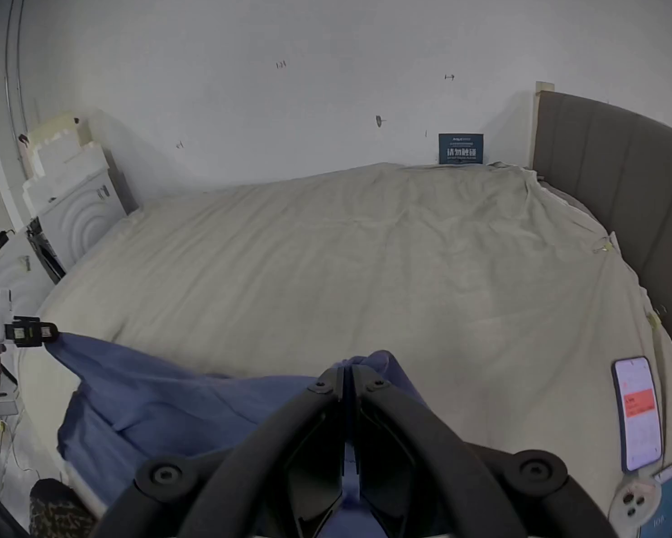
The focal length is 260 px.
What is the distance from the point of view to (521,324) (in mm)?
297

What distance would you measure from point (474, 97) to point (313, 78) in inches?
23.34

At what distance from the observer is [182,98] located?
2.928 ft

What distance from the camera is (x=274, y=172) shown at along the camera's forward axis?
1064 mm

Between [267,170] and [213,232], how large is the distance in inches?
18.96

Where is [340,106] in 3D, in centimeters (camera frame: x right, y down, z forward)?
(1.1, -60.2, 83.3)

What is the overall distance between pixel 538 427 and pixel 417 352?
18.8cm

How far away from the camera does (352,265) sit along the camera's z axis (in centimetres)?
48.0

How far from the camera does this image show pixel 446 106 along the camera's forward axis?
745 mm

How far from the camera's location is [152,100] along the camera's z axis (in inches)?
35.61

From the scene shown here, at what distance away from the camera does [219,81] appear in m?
0.825

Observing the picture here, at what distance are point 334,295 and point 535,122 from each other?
0.904 metres

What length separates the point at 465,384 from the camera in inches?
10.47

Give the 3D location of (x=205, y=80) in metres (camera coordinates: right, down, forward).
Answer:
(-0.583, -0.804, 0.825)

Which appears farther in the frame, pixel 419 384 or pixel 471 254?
pixel 471 254

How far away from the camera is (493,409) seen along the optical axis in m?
0.233

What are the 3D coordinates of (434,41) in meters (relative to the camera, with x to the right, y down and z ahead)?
(0.324, -0.774, 0.599)

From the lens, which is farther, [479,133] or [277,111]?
[277,111]

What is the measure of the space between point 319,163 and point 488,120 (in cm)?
69.2

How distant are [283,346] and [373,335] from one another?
0.133m

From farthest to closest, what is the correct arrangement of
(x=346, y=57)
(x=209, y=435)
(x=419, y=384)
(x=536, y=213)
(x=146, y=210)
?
(x=146, y=210) → (x=346, y=57) → (x=536, y=213) → (x=419, y=384) → (x=209, y=435)

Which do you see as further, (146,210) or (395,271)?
(146,210)

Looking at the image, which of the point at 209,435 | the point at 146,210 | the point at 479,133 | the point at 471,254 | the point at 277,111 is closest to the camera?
the point at 209,435
